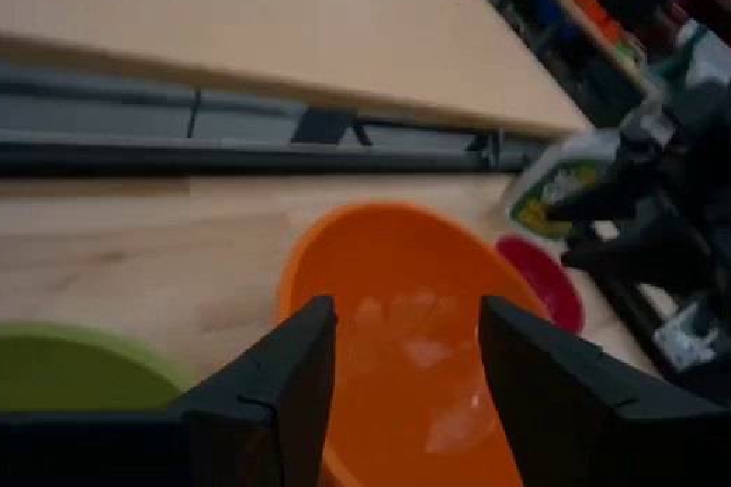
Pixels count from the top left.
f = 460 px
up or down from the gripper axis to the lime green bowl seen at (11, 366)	down
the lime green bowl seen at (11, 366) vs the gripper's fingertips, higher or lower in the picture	lower
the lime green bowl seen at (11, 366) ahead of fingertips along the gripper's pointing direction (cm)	5.7
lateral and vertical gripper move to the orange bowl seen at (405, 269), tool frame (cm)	right by 1.4; down by 8.6
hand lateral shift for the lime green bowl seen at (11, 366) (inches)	left by 6.2
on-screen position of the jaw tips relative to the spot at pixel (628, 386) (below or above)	above
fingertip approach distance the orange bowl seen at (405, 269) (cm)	22.4
